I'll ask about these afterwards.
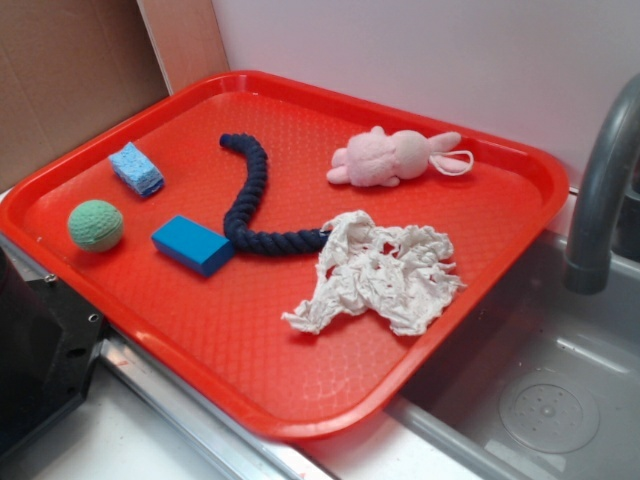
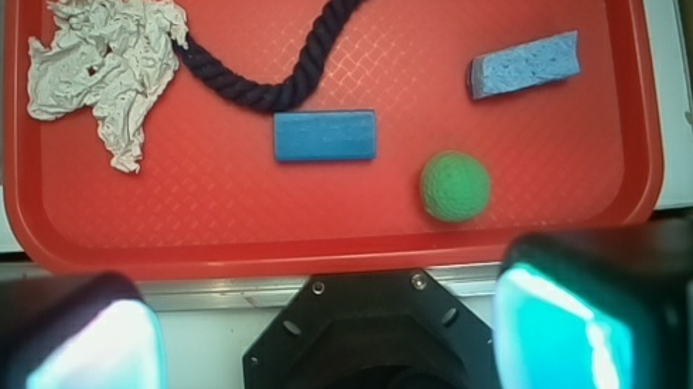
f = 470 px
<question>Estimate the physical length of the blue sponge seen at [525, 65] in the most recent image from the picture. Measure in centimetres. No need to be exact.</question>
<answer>7</answer>
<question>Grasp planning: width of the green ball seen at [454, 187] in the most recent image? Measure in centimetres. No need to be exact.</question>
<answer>4</answer>
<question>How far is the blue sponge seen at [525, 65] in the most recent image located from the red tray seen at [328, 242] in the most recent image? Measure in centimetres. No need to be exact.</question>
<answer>16</answer>
